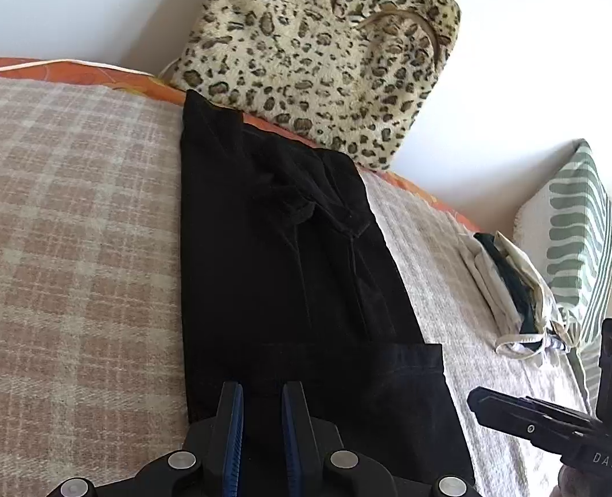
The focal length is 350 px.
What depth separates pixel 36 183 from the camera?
198 mm

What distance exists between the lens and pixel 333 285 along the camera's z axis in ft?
0.923

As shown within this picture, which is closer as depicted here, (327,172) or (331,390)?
(331,390)

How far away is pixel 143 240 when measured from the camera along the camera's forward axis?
217 millimetres

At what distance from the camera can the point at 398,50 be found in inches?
18.40

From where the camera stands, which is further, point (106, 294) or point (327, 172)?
point (327, 172)

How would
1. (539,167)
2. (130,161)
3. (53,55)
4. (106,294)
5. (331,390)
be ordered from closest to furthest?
(106,294) → (331,390) → (130,161) → (53,55) → (539,167)

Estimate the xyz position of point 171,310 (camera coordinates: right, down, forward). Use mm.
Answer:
(-78, 35, 193)

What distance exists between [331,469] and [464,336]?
35.2cm

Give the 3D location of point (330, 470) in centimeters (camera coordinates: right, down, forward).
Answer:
(0.7, 5.0, 7.0)

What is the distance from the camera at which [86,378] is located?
13.9 centimetres

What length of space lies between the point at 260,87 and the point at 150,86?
0.473 feet

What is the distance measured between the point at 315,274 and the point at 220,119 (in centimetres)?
20.7

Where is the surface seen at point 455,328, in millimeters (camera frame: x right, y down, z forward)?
(171, 84, 368)

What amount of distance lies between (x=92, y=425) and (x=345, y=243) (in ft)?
0.791

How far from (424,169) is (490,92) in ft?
0.787

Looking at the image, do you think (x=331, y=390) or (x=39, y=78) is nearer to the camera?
(x=331, y=390)

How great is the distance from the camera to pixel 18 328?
133 millimetres

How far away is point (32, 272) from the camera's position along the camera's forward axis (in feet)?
0.516

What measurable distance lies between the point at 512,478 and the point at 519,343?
0.641ft

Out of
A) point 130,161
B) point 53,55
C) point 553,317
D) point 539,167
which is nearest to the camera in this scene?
point 130,161

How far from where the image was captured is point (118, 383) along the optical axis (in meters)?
0.147

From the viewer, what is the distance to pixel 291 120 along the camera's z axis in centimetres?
47.7
